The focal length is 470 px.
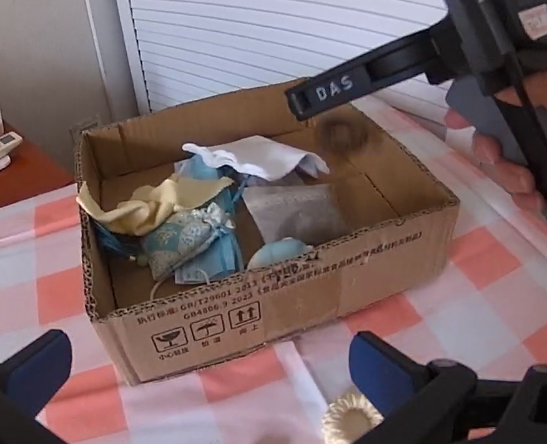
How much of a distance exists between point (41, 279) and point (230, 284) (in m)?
0.213

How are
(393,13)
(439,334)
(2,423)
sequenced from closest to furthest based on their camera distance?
(2,423) → (439,334) → (393,13)

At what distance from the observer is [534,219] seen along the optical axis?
0.406 m

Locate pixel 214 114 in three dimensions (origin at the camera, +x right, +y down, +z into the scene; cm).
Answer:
(-5.9, -11.1, 46.9)

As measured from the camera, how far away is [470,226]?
1.317 ft

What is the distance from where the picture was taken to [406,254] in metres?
0.312

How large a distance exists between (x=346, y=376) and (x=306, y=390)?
2.9 cm

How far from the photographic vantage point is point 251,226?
0.386 m

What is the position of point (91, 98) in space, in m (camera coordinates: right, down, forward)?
(-0.421, -0.294, 1.006)

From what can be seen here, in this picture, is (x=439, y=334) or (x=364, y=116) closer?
(x=439, y=334)

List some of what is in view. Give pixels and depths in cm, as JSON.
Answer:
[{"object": "white cloth", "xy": [254, 156], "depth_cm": 41.1}, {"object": "grey pouch", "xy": [298, 212], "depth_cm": 35.9}, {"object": "yellow cloth", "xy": [148, 206], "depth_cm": 34.7}, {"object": "cardboard box", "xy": [279, 306], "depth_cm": 29.2}, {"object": "cream scrunchie", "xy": [351, 421], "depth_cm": 26.3}]

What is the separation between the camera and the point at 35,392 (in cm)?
10.6

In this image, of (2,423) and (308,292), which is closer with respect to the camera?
(2,423)

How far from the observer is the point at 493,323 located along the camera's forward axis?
1.047 feet

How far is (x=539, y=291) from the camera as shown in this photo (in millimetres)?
337

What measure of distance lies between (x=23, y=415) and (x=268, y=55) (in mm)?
716

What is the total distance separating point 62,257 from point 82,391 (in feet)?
0.489

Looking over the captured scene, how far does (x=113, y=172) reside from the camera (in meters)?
0.457
